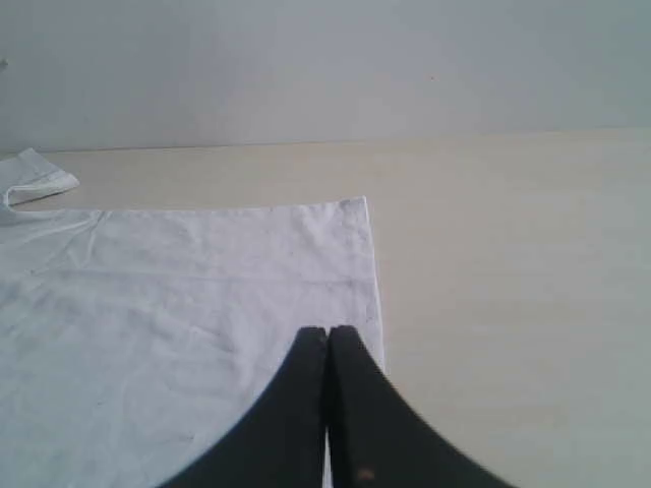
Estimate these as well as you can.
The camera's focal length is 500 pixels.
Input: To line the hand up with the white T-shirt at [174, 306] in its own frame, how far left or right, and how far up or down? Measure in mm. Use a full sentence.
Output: In the end effector's frame, pointing the fingers straight at the white T-shirt at [174, 306] calls for a shift of 121 millimetres to the left and 133 millimetres down.
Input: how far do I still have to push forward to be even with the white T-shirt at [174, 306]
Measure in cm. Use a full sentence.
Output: The forward distance from the fingertips along the gripper's pointing direction to the white T-shirt at [174, 306] is 26.4 centimetres.
